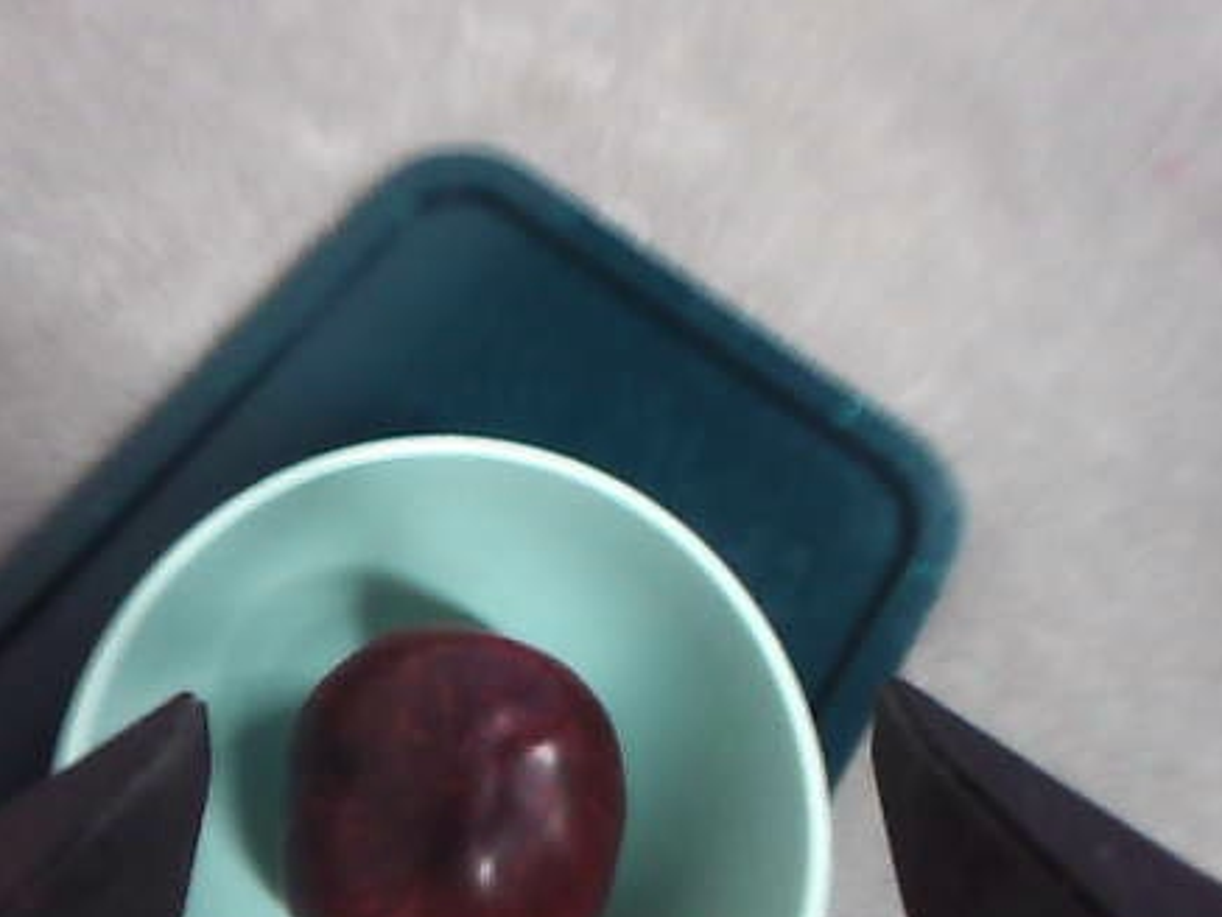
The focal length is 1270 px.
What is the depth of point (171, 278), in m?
0.299
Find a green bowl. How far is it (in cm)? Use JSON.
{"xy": [418, 529], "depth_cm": 24.5}
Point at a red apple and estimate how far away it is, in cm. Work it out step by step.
Position in the image: (454, 759)
Edges: (289, 820), (622, 820)
Span in pixels = 622 - 289 = 333 px
Physical span ≈ 5.5 cm
Distance = focal length × physical span / span in pixels = 1270 × 5.5 / 333 = 21.0 cm
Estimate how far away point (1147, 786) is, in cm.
28.8
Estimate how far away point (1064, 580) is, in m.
0.307
